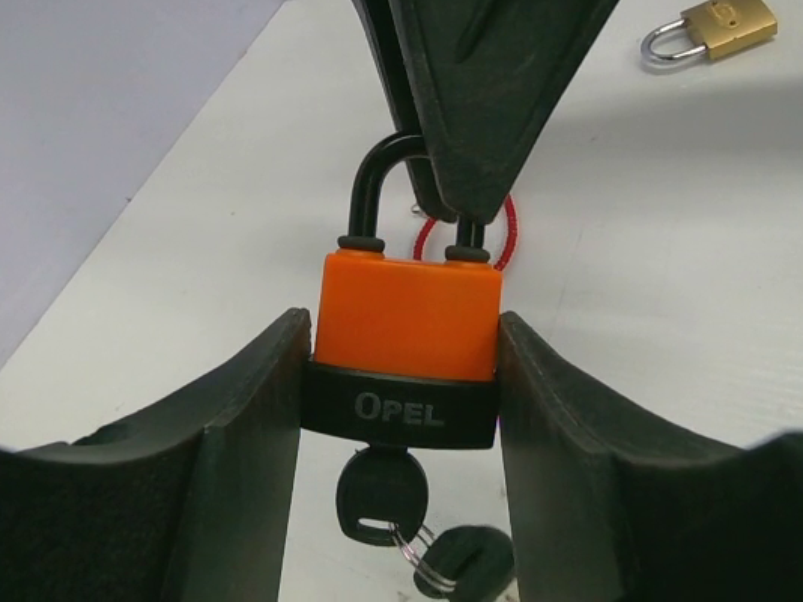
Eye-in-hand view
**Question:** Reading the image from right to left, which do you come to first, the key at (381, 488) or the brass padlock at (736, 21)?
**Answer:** the brass padlock

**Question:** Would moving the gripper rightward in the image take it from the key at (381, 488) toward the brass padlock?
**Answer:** yes

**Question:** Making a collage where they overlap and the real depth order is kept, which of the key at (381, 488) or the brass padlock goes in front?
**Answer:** the key

